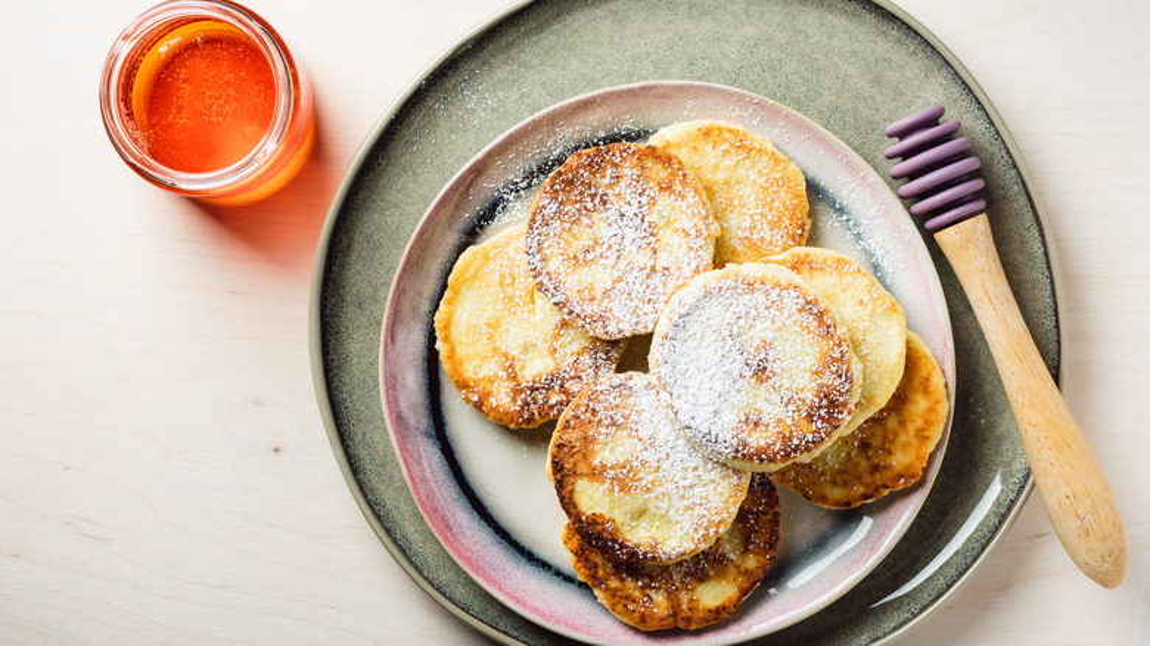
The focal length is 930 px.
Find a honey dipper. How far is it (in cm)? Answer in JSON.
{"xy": [1009, 341], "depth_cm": 30.4}
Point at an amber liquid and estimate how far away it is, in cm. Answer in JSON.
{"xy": [202, 98], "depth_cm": 31.4}
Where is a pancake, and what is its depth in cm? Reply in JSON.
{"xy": [692, 575], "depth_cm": 30.7}
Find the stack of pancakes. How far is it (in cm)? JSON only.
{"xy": [709, 365], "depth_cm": 28.2}
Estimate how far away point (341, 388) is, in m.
0.318
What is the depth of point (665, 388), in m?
0.285
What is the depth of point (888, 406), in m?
0.304
